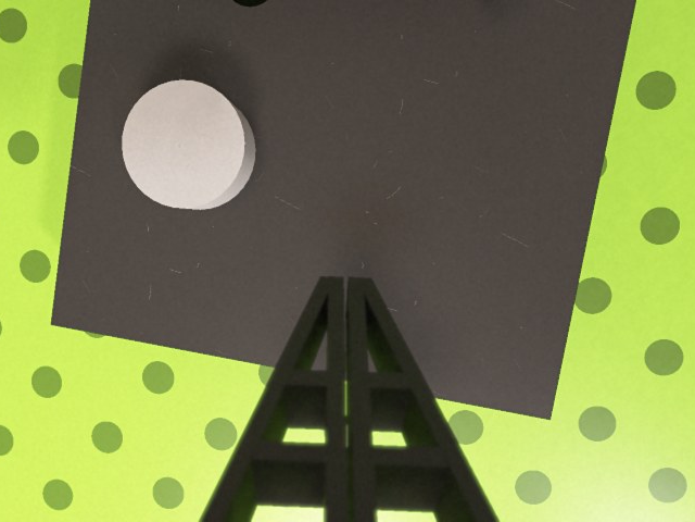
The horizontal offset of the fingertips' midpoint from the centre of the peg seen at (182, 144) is 0.07 m.
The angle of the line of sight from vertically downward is 4°.
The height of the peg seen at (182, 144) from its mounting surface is 0.02 m.
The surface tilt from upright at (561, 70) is 90°.
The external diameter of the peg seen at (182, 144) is 0.04 m.
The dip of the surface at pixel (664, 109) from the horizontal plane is 0°.
